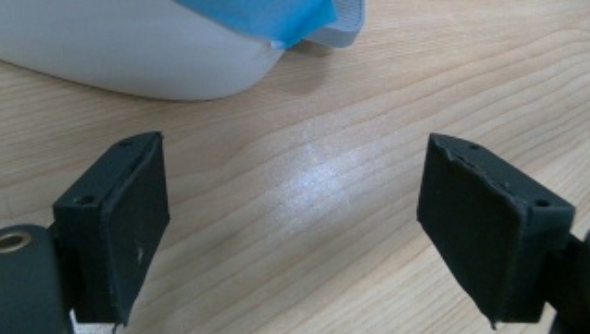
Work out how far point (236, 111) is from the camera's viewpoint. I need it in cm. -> The camera is separated from point (236, 111) by 17.6 centimetres.
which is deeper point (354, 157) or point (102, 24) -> Ranking point (354, 157) and point (102, 24) by depth, the farther comes out as point (354, 157).
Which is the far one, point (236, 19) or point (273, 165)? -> Measured from the camera, the farther of point (236, 19) and point (273, 165) is point (273, 165).
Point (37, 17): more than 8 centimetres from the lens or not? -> Yes.
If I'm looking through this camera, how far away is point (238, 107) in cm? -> The camera sees point (238, 107) at a depth of 17.8 centimetres.
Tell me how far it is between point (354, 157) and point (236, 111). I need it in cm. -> From point (354, 157) to point (236, 111) it is 5.8 centimetres.
